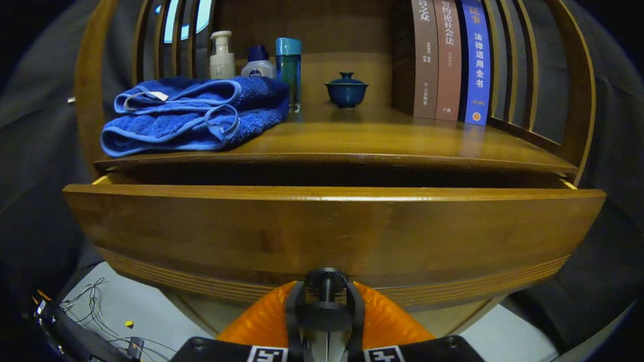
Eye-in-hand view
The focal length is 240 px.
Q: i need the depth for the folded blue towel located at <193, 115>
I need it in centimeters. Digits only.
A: 16.6
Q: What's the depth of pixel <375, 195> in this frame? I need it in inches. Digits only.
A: 4.7
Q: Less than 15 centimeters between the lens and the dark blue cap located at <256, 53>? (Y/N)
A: N
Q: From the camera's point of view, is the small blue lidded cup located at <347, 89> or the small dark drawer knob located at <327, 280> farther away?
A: small blue lidded cup
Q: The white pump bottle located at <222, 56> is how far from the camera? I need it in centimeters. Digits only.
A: 30.6
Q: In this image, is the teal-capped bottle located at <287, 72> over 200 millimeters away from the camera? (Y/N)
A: Y
